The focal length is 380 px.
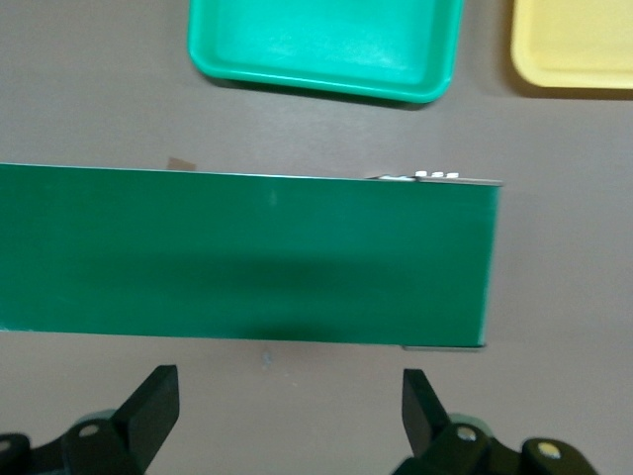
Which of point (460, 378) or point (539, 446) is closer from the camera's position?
point (539, 446)

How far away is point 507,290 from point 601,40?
272 millimetres

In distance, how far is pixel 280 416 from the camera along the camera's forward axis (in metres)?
0.44

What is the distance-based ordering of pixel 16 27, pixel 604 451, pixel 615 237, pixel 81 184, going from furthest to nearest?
pixel 604 451
pixel 615 237
pixel 16 27
pixel 81 184

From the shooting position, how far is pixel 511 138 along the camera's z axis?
1.305 feet

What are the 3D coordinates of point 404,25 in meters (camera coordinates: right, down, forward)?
(0.085, -0.213, 0.379)

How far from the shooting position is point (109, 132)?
388 mm

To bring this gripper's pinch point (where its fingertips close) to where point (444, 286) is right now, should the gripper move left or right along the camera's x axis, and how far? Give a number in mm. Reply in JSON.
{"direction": "right", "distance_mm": 126}

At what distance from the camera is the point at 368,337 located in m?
0.35

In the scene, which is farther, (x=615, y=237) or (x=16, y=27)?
(x=615, y=237)

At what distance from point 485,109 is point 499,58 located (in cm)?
5.1

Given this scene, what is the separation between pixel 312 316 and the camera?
34.6 cm

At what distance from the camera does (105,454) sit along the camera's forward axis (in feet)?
0.31

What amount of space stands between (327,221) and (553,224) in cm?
25.8

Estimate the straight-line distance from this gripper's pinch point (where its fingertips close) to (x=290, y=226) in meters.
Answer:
0.19

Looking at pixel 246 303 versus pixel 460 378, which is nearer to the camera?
pixel 246 303

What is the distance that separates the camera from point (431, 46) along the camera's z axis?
0.38m

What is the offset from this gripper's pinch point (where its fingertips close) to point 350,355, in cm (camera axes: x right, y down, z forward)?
(4.6, 7.0, 26.3)

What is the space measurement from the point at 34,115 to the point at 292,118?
0.26 metres

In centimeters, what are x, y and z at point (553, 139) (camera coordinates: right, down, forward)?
(24.6, -10.5, 39.9)

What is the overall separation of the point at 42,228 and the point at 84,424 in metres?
0.29

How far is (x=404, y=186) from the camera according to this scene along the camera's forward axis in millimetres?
335

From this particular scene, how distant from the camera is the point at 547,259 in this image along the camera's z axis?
1.369ft

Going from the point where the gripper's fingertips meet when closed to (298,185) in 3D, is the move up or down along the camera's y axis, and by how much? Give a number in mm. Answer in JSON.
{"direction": "up", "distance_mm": 106}

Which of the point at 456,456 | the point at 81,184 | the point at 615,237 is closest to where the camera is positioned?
the point at 456,456

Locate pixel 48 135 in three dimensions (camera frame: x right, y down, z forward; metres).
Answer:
(-0.276, -0.106, 0.387)

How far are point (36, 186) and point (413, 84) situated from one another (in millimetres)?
360
